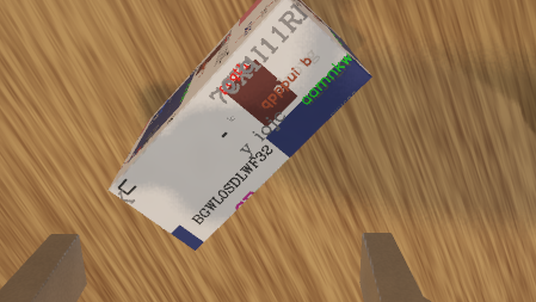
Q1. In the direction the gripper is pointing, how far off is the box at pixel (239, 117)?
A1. Moving straight along its axis, the tool tip reaches the level of the box at pixel (239, 117) after 85 mm.

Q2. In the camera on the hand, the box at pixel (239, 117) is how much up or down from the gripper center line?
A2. From the hand camera's perspective, the box at pixel (239, 117) is offset from the gripper centerline by 15 mm up.

